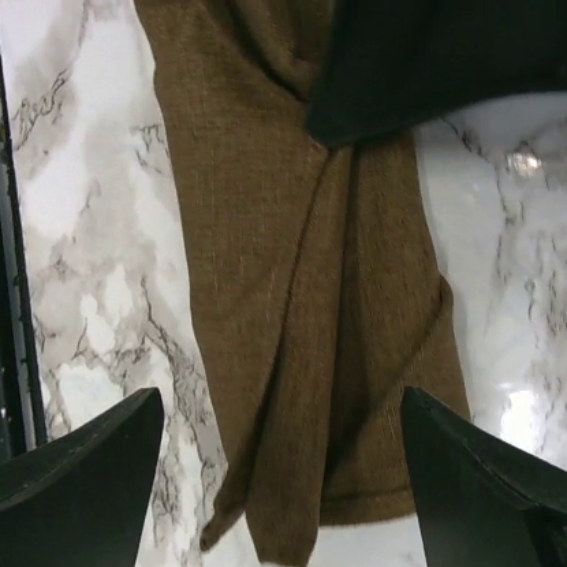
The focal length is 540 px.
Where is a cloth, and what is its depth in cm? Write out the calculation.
Pixel: (323, 301)
Opposite edges: (191, 287), (435, 258)
Size in pixels = √((435 - 191)² + (287 - 258)²) = 246 px
True size ≈ 8.9 cm
Distance = focal length × true size / size in pixels = 540 × 8.9 / 246 = 19.5 cm
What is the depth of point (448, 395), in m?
0.18
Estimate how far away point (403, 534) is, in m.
0.22
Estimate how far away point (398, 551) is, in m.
0.22
